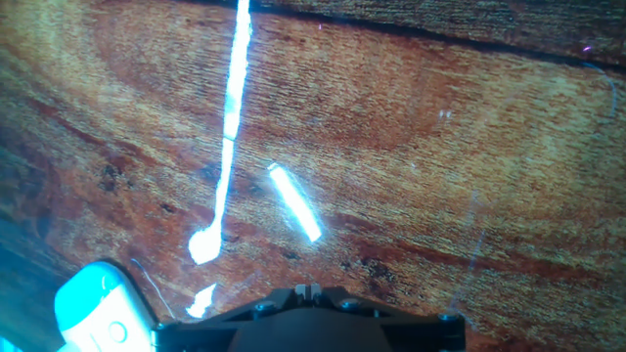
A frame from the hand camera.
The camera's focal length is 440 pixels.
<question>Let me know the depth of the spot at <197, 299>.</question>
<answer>48.6 cm.</answer>
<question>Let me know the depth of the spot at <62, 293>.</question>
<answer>56.3 cm.</answer>
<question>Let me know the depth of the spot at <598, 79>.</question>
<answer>27.5 cm.</answer>
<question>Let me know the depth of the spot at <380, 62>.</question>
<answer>33.5 cm.</answer>
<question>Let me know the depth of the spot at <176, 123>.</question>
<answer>44.1 cm.</answer>
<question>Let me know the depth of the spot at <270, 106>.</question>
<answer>38.8 cm.</answer>
